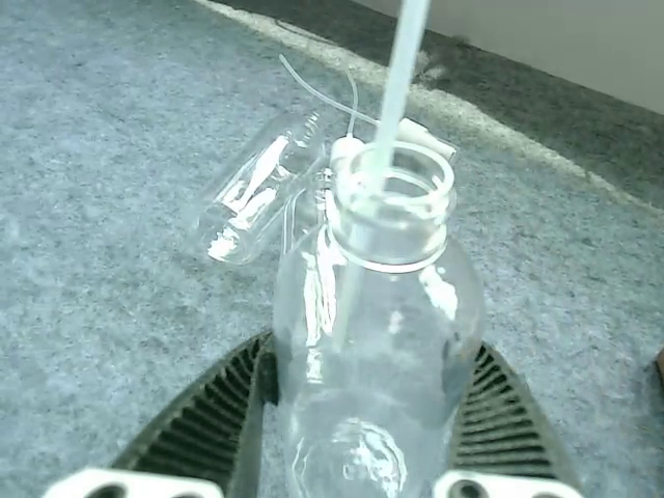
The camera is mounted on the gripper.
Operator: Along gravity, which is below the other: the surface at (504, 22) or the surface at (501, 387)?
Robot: surface at (504, 22)
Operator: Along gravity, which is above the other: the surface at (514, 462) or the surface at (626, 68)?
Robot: surface at (514, 462)
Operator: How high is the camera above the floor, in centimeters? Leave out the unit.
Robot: 18.2
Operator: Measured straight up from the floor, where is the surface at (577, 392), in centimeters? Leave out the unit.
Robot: 0.0
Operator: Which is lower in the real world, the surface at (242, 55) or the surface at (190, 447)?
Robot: surface at (242, 55)
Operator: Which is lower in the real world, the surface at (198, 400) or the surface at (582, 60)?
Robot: surface at (582, 60)
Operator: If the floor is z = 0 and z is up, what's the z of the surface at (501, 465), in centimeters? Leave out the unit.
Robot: 9.8
